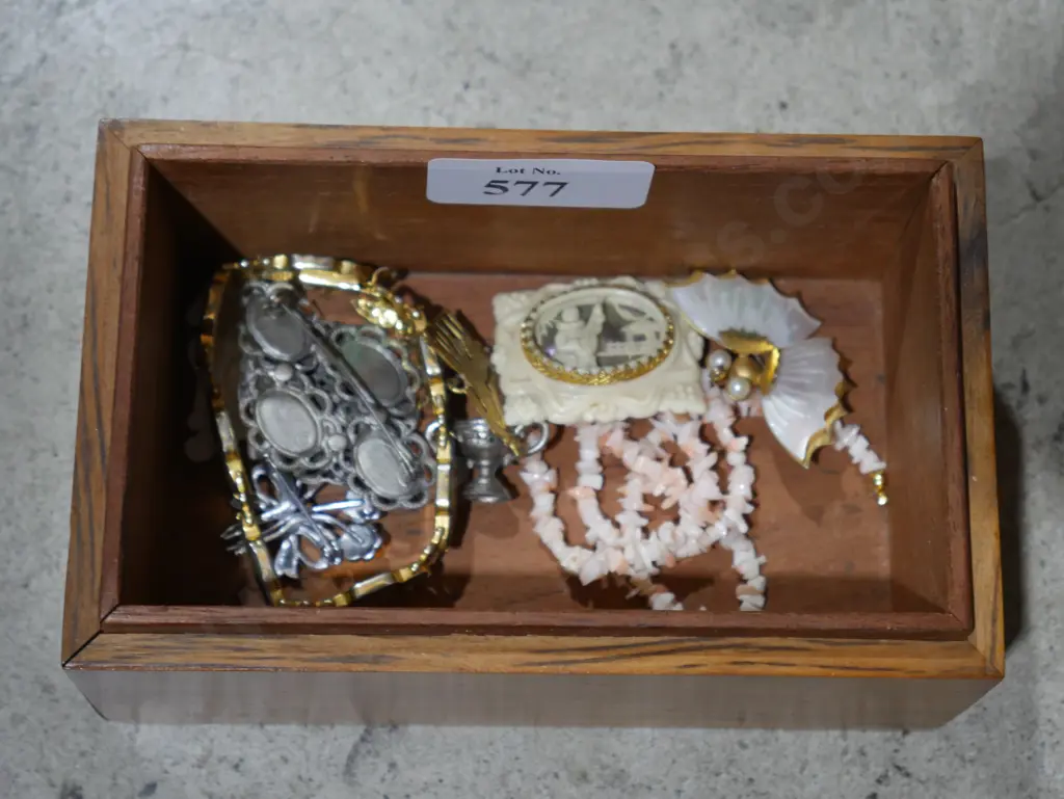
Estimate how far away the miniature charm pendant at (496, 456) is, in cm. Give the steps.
Endpoints: (454, 435), (550, 435)
Real size ≈ 2.0 cm
Size in pixels = 550 − 454 = 96 px
Focal length ≈ 2400 px
Distance = focal length × real size / size in pixels = 2400 × 2.0 / 96 = 50.0 cm
